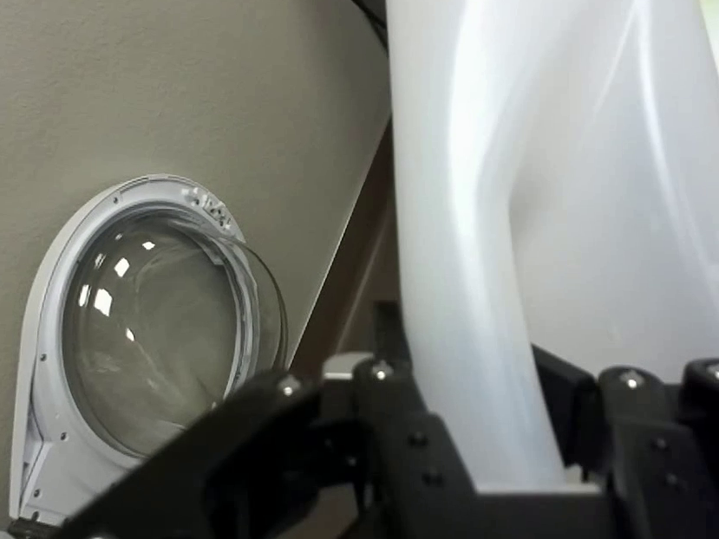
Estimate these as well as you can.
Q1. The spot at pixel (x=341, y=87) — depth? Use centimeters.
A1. 132.4 centimetres.

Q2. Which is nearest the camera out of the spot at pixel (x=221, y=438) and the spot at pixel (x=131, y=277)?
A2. The spot at pixel (x=221, y=438).

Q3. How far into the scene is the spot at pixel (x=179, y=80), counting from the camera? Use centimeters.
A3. 99.9 centimetres.

